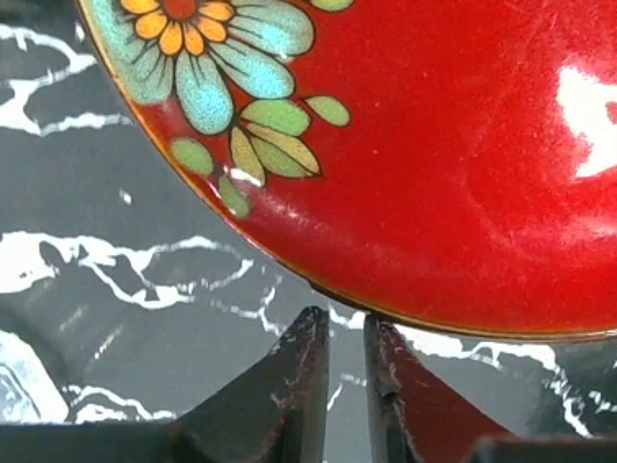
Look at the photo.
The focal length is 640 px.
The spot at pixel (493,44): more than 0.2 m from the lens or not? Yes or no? no
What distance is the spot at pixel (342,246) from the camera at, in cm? It's roughly 13.1 cm from the lens.
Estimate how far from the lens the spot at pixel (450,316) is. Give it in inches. Maybe 5.2 in.
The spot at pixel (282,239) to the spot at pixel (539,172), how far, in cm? About 5.3 cm.
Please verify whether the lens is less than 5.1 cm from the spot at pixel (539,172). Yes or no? no
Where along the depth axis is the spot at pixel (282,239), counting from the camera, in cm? I'd say 13.2 cm.
